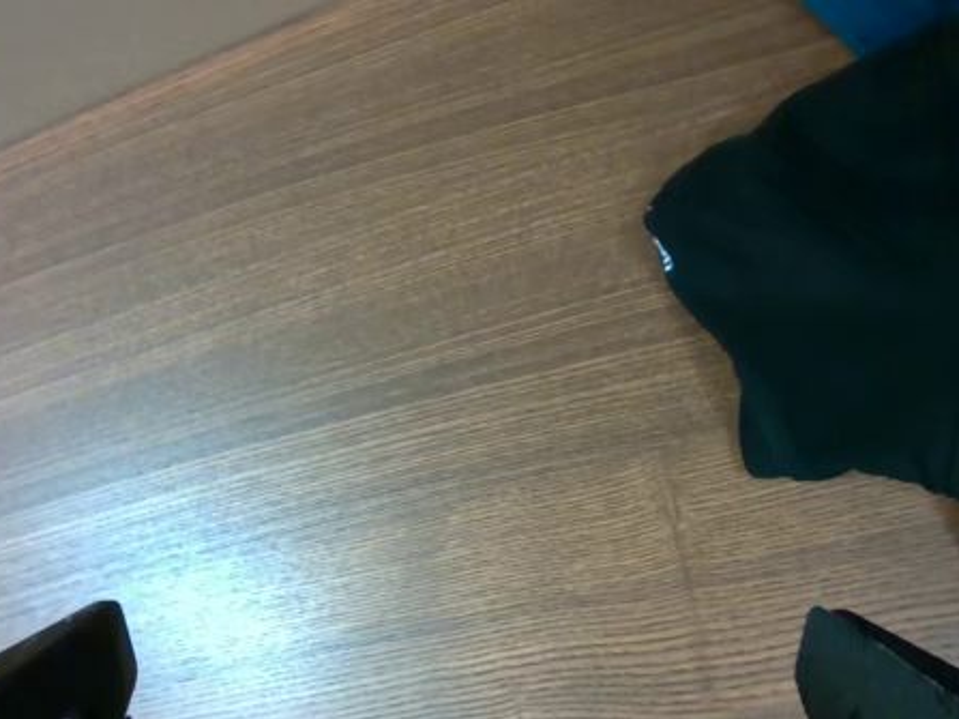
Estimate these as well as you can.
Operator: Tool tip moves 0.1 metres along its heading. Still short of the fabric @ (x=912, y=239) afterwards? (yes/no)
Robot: yes
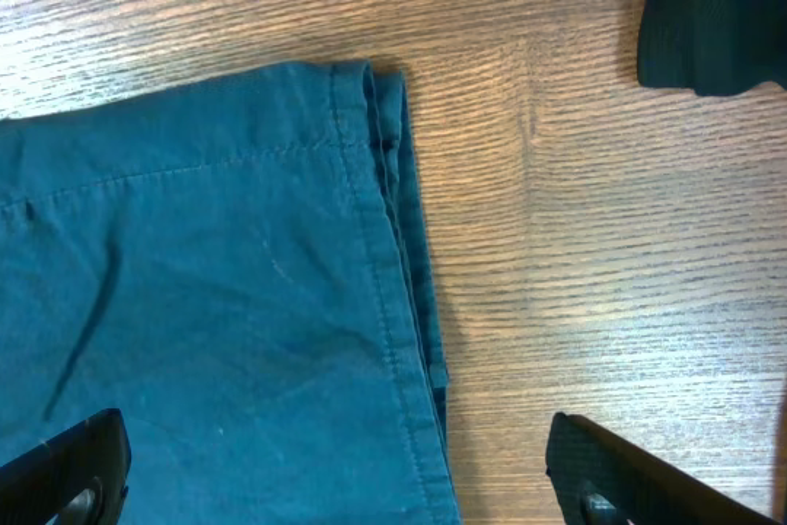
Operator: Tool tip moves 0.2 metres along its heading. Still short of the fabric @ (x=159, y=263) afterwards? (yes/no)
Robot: no
